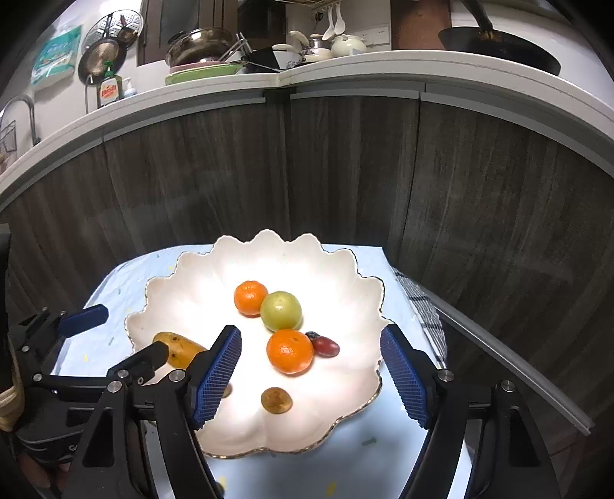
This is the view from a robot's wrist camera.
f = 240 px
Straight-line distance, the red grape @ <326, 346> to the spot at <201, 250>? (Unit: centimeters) About 31.5 centimetres apart.
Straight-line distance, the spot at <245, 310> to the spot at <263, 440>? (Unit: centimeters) About 16.2 centimetres apart.
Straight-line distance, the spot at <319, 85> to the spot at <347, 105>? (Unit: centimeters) About 9.3 centimetres apart.
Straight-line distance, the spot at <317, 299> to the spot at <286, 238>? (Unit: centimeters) About 46.8 centimetres apart.
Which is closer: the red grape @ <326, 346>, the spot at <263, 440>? The spot at <263, 440> is nearer the lens.
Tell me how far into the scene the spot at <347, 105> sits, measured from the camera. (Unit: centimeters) Around 35.8 centimetres.
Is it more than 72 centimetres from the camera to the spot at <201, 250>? no
